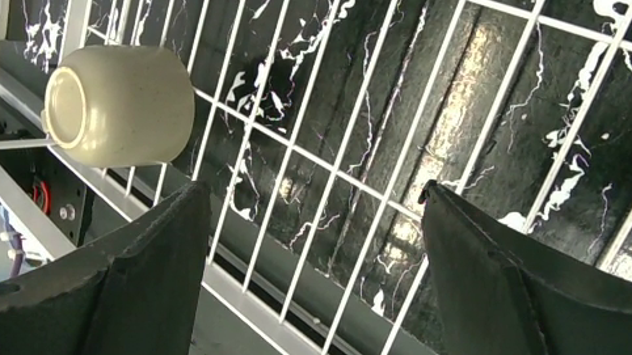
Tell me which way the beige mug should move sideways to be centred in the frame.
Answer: Right
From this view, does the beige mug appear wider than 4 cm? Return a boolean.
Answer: True
